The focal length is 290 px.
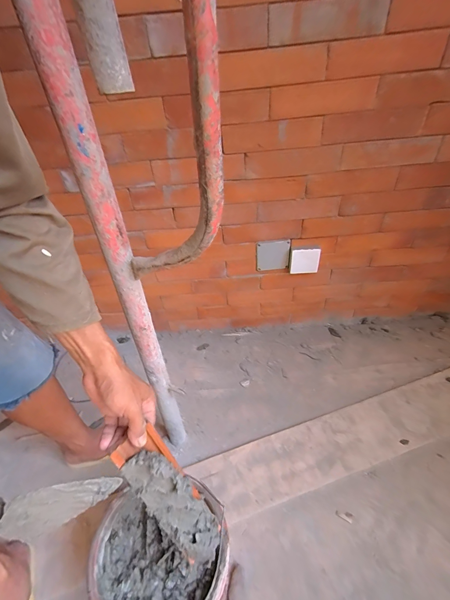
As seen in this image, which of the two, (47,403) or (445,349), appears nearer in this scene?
(47,403)

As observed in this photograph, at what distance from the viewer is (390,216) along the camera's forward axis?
81.7 centimetres

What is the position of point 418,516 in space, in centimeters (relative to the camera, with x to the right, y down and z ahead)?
(43.2, 48.4, 64.4)

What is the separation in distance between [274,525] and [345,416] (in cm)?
33.3

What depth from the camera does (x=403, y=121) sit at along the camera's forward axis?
654 mm

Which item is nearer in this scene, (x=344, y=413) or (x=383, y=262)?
(x=344, y=413)

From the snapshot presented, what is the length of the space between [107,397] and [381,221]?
0.837 metres

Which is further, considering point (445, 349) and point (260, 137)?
point (445, 349)

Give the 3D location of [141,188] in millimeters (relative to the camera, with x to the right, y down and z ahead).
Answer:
(-221, -293, 756)

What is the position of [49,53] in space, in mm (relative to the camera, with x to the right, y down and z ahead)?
(-175, -246, 287)

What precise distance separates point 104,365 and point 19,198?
0.672 feet

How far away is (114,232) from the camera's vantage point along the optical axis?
0.411m

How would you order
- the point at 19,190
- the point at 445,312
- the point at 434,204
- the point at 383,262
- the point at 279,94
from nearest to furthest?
the point at 19,190, the point at 279,94, the point at 434,204, the point at 383,262, the point at 445,312

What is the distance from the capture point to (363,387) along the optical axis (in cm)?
88.9

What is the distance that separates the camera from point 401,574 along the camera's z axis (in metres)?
0.581

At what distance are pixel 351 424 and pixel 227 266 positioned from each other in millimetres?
580

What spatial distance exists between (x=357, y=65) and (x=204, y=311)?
0.772m

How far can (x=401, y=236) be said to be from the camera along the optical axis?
863 millimetres

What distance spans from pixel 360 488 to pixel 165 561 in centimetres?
46.4

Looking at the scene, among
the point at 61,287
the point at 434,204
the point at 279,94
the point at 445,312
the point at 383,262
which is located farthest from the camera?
the point at 445,312

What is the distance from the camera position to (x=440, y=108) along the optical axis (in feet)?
2.179

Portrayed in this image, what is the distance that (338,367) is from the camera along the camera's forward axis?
0.946 meters

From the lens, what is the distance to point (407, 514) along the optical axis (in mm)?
649
